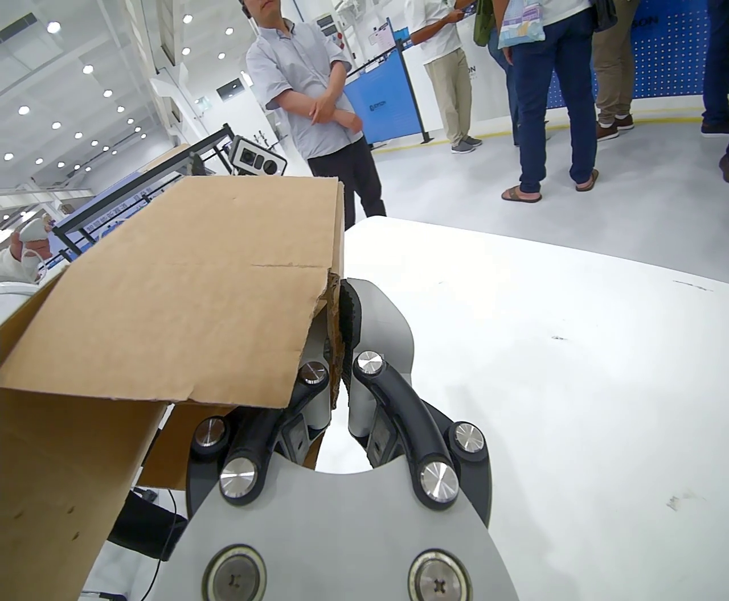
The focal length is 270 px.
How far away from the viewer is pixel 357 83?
368.9 cm

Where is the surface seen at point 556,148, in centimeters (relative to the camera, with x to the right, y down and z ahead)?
(153.9, -110.1, 196.7)

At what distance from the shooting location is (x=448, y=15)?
2.05m

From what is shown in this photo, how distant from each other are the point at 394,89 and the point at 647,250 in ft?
11.08

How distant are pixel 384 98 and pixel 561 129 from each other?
227.2 cm

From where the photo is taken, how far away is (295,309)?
0.230 feet

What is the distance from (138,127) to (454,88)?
5.78m

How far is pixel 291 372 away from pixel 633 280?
1.330 ft

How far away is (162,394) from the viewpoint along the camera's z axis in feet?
0.18

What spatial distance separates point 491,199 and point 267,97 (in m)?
1.51

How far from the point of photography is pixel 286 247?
3.42 inches

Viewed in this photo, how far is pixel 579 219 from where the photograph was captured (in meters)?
1.34

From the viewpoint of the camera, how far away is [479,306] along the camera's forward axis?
1.207ft

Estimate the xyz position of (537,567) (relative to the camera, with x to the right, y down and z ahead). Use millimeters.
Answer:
(128, 187, 171)

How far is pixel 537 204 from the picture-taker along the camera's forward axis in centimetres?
158.1

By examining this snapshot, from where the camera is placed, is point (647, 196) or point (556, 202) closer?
point (647, 196)

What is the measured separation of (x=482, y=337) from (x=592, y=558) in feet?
0.68

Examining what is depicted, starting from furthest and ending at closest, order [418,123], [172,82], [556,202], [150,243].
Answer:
[172,82] → [418,123] → [556,202] → [150,243]

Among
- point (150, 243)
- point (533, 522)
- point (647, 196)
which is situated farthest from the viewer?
point (647, 196)

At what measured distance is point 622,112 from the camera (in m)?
1.61

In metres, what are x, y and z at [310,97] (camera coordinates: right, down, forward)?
(-0.171, -0.808, 1.108)

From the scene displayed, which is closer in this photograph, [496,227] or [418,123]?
[496,227]

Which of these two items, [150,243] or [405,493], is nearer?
[405,493]
